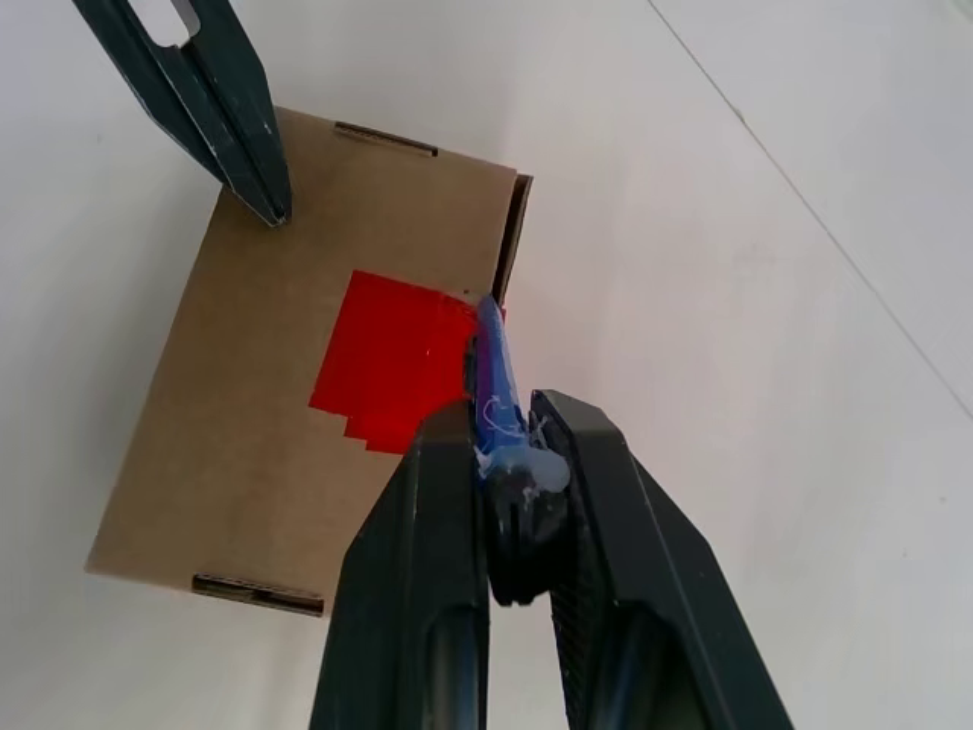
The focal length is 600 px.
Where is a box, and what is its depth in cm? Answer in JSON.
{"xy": [245, 493], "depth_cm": 14.0}
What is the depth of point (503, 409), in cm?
8.9
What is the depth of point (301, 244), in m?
0.16
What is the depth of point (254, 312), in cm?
15.4
